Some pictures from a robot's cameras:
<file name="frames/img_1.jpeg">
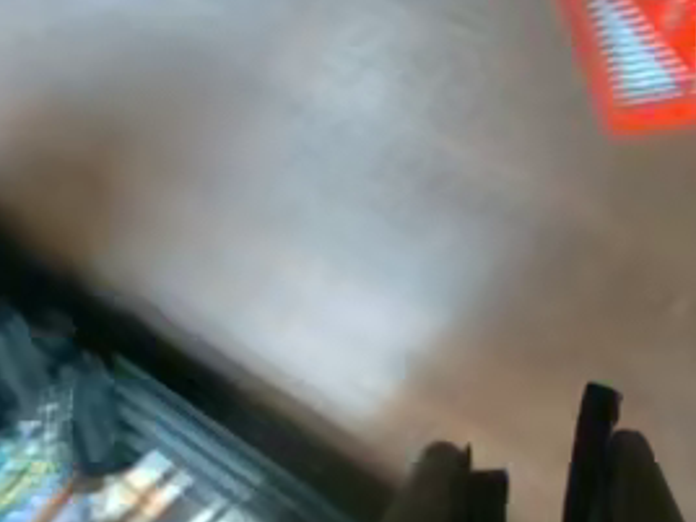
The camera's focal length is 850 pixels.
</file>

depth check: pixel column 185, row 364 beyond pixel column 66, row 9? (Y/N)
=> Y.
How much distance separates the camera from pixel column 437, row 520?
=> 2.9 in.
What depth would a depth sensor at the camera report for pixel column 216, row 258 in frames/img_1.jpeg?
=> 11.3 in.
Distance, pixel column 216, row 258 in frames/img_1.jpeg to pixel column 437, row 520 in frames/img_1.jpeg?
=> 8.7 in.
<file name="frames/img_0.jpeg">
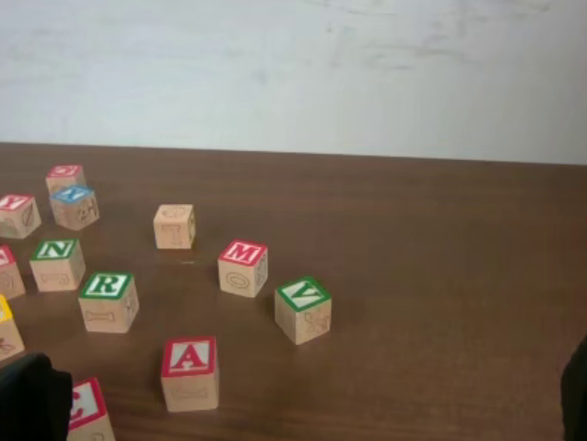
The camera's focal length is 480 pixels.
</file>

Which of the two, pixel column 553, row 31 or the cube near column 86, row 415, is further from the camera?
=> Pixel column 553, row 31.
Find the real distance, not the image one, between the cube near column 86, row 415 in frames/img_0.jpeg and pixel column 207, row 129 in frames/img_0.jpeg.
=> 16.8 in.
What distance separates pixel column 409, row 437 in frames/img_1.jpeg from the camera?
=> 10.7 in.
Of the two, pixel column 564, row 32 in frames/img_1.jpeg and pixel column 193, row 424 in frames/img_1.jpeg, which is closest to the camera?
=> Pixel column 564, row 32 in frames/img_1.jpeg.
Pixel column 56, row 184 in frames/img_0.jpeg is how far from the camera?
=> 19.2 in.
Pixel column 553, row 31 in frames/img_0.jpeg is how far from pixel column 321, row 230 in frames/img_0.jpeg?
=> 13.6 in.
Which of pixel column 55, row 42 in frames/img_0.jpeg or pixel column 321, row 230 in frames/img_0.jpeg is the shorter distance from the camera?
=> Pixel column 321, row 230 in frames/img_0.jpeg.
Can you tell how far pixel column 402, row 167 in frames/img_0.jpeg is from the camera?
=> 23.1 in.
